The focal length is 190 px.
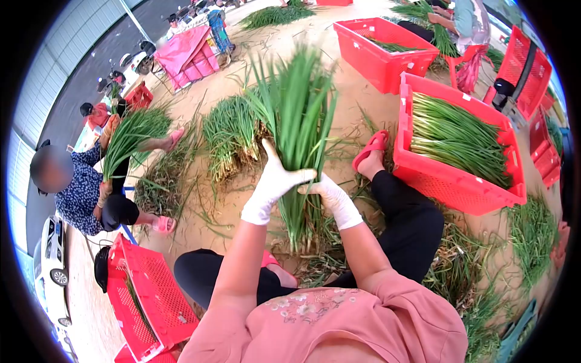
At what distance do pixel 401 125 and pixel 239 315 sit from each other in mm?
625

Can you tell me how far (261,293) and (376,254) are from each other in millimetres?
364

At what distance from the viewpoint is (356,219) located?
39.4 centimetres

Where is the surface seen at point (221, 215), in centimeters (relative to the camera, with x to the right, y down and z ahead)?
(-34.3, 17.1, 85.8)

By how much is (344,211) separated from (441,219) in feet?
0.949

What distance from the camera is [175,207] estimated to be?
0.940m

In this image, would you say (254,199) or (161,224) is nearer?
(254,199)

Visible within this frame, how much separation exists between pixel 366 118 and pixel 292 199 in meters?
0.709

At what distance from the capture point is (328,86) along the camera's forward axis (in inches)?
13.50

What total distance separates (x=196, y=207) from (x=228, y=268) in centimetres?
71.8

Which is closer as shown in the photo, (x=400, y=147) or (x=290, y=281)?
(x=400, y=147)

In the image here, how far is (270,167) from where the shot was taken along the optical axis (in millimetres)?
364

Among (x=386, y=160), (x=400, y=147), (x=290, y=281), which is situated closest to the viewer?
(x=400, y=147)

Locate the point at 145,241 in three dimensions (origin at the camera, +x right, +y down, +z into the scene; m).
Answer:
(-0.965, 0.405, 0.898)

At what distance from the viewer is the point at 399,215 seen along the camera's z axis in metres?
0.445

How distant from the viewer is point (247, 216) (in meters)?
0.326

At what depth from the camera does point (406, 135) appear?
469mm

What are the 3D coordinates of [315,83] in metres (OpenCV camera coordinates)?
(0.048, -0.191, 0.330)

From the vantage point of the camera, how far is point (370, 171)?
27.46 inches

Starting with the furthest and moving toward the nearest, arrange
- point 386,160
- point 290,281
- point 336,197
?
1. point 386,160
2. point 290,281
3. point 336,197

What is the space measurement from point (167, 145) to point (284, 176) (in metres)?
1.217

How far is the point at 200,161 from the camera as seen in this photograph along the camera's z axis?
1.029 metres

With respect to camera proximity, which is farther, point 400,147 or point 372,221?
point 372,221
